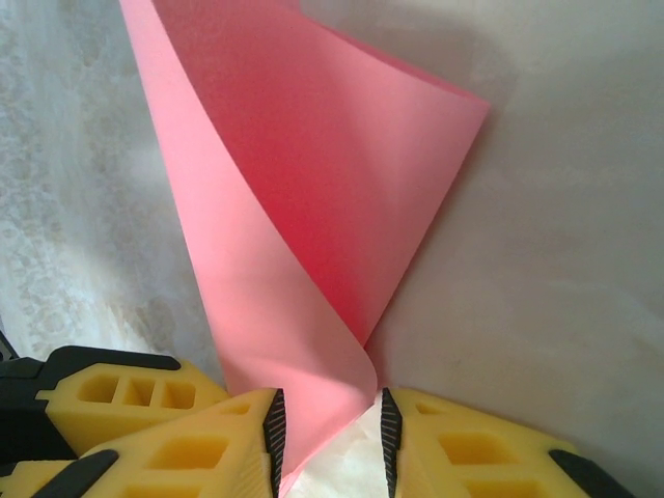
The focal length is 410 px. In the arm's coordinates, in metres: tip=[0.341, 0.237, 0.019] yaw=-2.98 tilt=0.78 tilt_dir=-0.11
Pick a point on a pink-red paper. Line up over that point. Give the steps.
Pink-red paper: at (314, 150)
Where the gripper would land: (349, 398)
Gap right in the picture: about -0.008 m
Gap up in the picture: about 0.057 m
Picture right, in the arm's axes = (cos(yaw), sin(yaw)) = (cos(-2.98), sin(-2.98)) = (-0.987, -0.161)
Picture up, in the arm's axes = (-sin(yaw), cos(yaw)) = (0.161, -0.987)
Move = gap right * picture right + gap up * picture up = -0.008 * (-0.987, -0.161) + 0.057 * (0.161, -0.987) = (0.017, -0.055) m
New position = tip + move = (0.341, 0.237) + (0.017, -0.055) = (0.358, 0.182) m
Length of the move = sqrt(0.017^2 + (-0.055)^2) = 0.058 m
Lined up before the move (within 0.02 m)? 0.058 >= 0.02, so no
